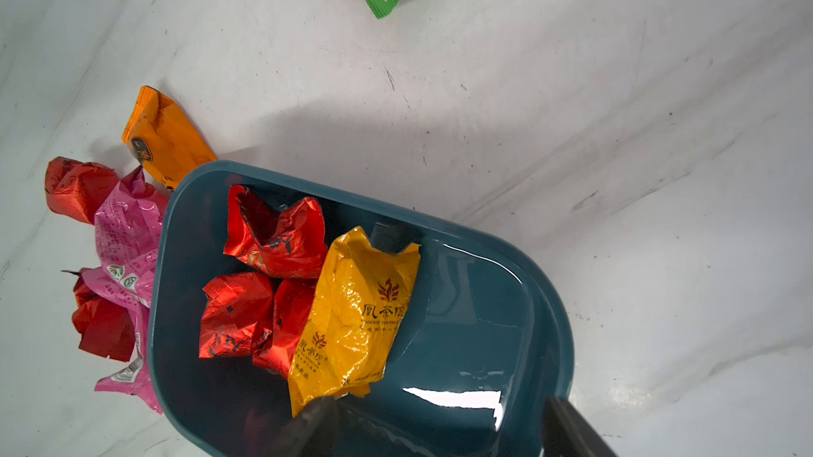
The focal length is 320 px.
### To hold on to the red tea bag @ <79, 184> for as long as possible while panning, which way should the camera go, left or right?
left

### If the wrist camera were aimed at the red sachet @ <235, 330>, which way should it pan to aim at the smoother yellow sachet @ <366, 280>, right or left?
right

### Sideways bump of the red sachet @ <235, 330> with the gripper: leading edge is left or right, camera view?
left

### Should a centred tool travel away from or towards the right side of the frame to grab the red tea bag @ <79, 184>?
away from

